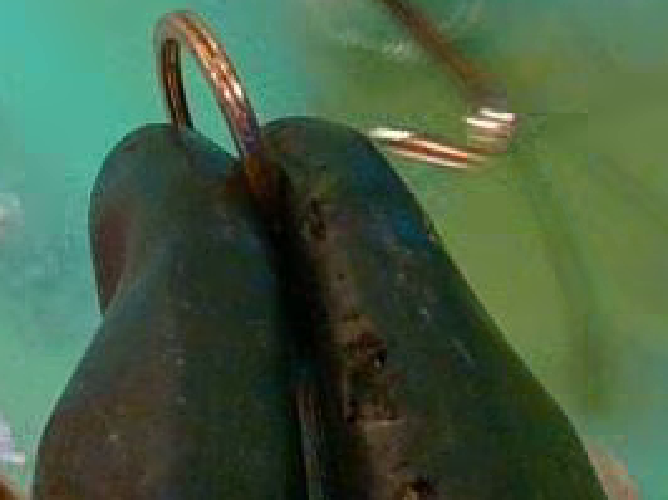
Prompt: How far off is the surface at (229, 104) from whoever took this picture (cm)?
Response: ~10 centimeters

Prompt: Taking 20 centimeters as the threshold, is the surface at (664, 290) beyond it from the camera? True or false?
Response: false

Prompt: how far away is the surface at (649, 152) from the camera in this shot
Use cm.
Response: ~12 centimeters

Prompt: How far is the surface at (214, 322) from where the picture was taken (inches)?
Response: ~3 inches

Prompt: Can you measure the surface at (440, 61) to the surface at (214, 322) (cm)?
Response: ~6 centimeters

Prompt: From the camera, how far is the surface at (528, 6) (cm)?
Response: ~11 centimeters

